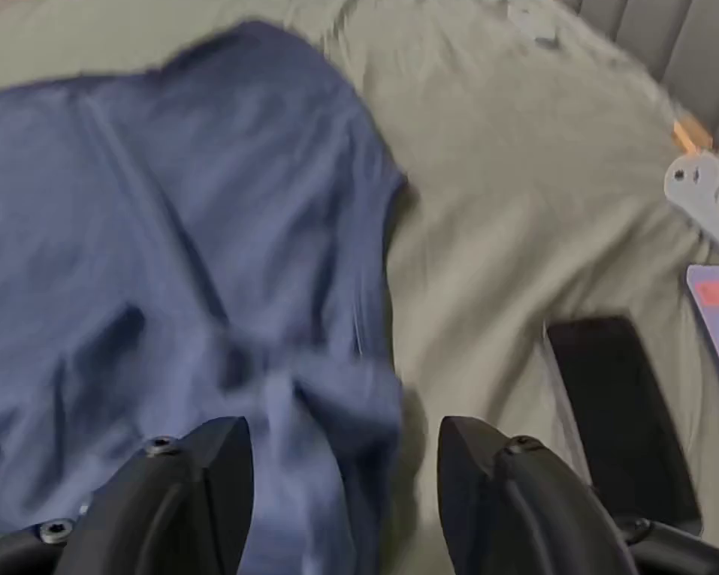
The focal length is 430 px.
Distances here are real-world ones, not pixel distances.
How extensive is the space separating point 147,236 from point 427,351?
204 millimetres

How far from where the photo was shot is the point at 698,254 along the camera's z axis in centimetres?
31.6

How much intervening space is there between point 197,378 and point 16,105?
44.4cm

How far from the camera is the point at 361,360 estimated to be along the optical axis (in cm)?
23.2

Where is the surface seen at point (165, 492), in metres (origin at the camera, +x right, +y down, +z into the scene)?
(-0.037, 0.041, 0.072)

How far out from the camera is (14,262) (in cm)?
24.6

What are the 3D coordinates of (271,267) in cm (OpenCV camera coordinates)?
(-5.7, -1.2, 27.1)

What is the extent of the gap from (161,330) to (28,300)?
4.17 inches

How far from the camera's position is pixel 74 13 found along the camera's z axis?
573 millimetres

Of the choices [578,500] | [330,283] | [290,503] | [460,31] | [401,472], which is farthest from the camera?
[460,31]

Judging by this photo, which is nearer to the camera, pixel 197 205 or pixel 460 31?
pixel 197 205

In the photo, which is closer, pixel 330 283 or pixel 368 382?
pixel 368 382

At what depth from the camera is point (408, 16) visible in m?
0.589

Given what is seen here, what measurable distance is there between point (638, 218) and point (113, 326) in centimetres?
42.7

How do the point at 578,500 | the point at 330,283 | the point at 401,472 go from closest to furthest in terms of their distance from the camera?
the point at 578,500 → the point at 401,472 → the point at 330,283

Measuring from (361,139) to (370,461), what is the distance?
0.882ft

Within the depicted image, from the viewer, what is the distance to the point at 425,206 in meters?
0.318

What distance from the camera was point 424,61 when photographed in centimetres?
48.1

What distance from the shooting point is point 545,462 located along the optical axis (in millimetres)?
80

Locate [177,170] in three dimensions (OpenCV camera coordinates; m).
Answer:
(-0.149, -0.094, 0.320)

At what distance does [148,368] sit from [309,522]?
0.126m

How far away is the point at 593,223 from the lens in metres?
0.324

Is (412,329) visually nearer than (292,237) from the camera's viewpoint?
Yes
